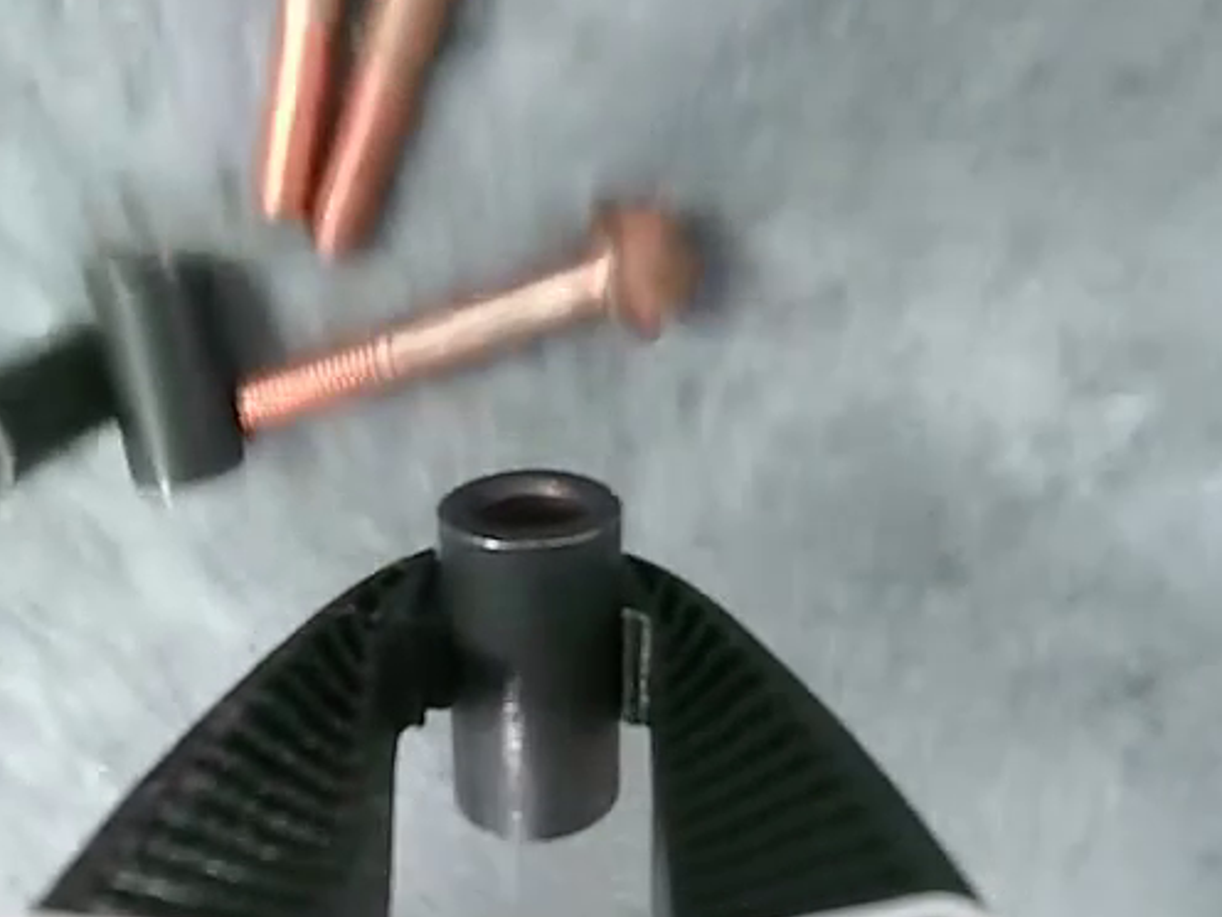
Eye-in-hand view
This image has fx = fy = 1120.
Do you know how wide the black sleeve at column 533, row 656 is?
approximately 0.018 m
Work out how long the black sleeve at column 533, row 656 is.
approximately 0.043 m
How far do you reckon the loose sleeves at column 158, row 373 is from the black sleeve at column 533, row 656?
approximately 0.074 m
